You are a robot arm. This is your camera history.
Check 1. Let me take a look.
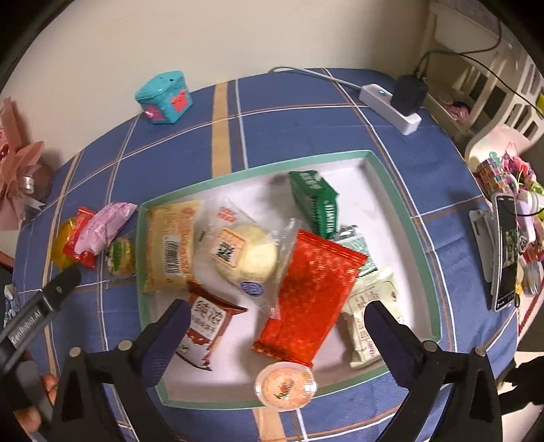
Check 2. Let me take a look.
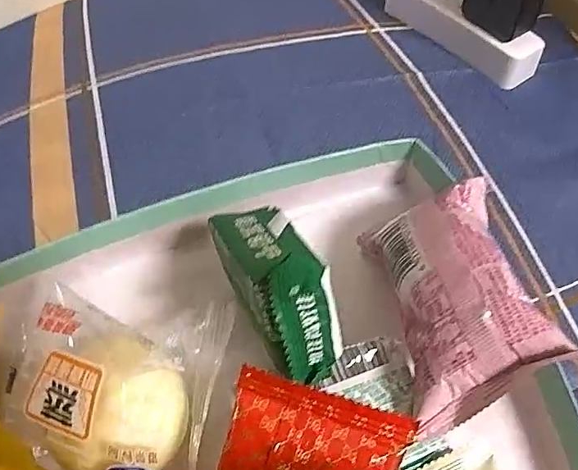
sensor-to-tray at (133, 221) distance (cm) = 21.5
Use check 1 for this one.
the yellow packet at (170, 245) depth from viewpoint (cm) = 17.8
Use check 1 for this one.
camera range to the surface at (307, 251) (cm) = 16.3
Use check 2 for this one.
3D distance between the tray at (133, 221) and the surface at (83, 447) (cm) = 10.6
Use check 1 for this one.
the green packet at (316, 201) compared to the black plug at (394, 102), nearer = green packet
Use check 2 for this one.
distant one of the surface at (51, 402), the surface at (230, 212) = surface at (230, 212)
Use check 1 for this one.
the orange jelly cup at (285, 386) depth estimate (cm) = 13.4
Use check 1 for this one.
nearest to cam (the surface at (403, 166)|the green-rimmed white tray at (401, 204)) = green-rimmed white tray at (401, 204)
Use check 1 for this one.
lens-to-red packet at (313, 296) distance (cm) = 16.0
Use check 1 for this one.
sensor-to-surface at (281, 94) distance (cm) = 30.3
